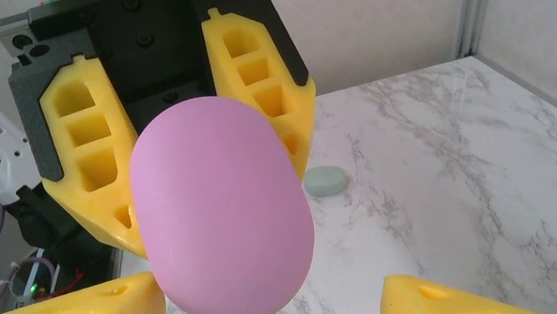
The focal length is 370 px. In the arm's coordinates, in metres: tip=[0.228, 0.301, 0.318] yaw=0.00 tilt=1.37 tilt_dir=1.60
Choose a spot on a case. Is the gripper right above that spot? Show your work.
Case: pixel (220, 212)
Where the gripper would land: (277, 285)
Offset right in the image ≈ -0.010 m
Offset up in the image ≈ 0.004 m
Image right, in the arm's axes = (cos(yaw), sin(yaw)) = (cos(0.00), sin(0.00)) = (1.000, 0.000)
Image up, in the arm's axes = (-sin(yaw), cos(yaw)) = (0.000, 1.000)
Move = offset right × image right + offset up × image up = -0.010 × (1.000, 0.000) + 0.004 × (0.000, 1.000) = (-0.010, 0.004) m
Goal = tip + move = (0.228, 0.301) + (-0.010, 0.004) = (0.218, 0.305) m
Length of the move = √((-0.010)² + 0.004²) = 0.011 m
Lined up (within 0.02 m)? 0.011 < 0.02, so yes
